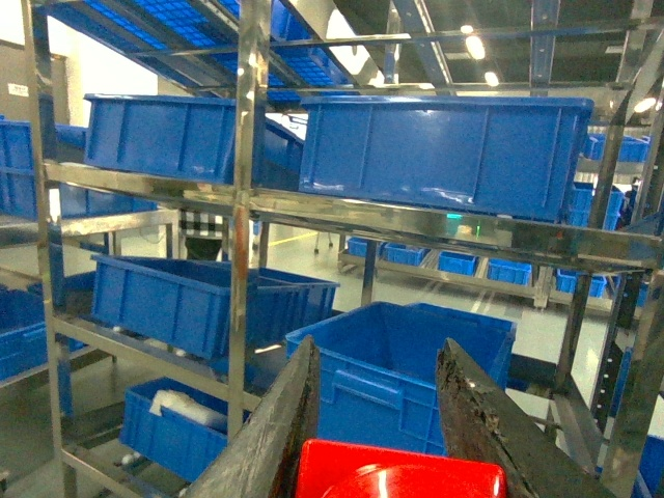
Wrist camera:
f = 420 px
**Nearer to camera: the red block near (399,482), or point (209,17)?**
The red block near (399,482)

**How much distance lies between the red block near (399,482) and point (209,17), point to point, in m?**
1.138 meters

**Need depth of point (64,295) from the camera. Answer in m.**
1.161 meters

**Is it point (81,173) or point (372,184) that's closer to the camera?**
Point (372,184)

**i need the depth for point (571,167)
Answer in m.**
0.606 meters

